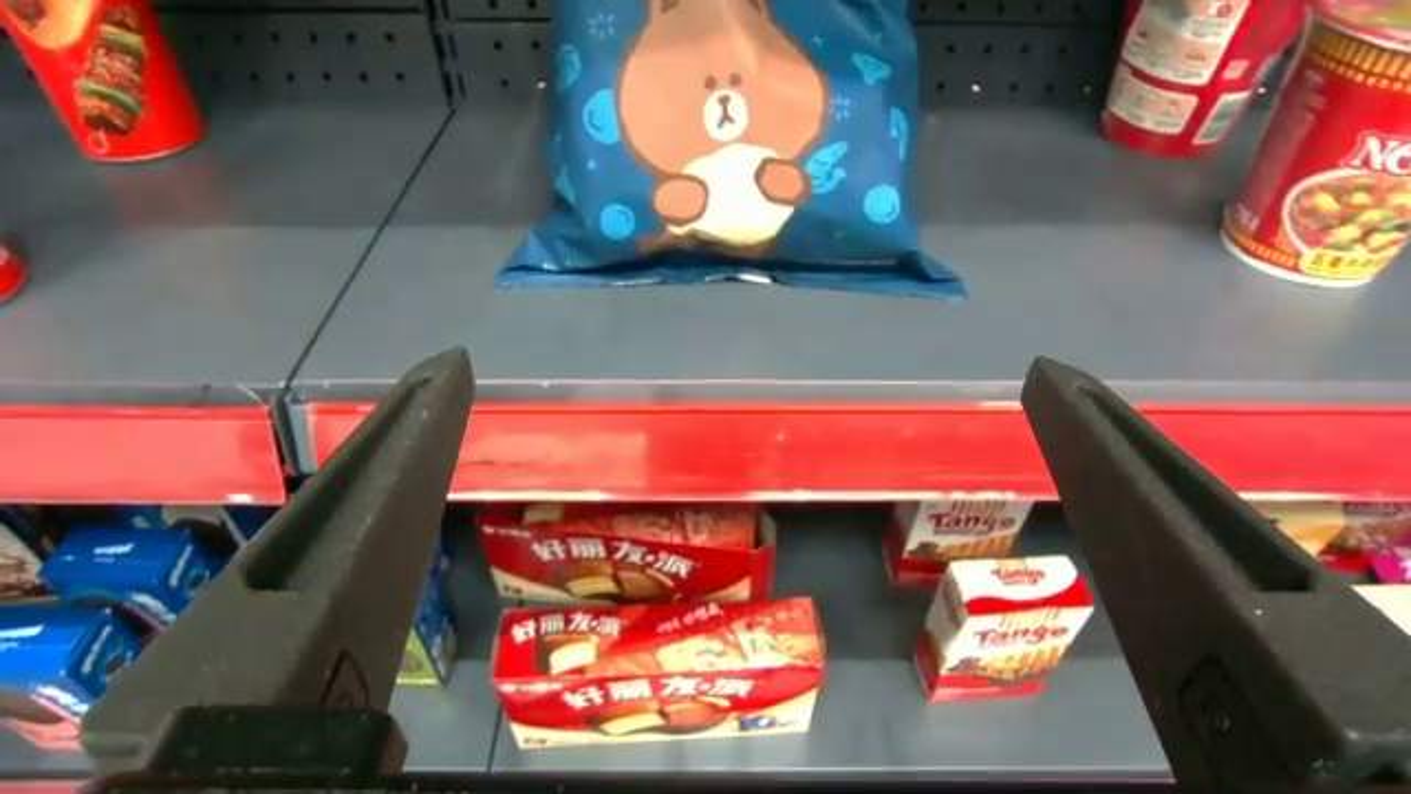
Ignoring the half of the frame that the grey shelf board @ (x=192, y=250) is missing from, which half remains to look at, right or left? left
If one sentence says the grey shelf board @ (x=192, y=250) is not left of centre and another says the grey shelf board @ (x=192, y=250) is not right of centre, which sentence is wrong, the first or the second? the first
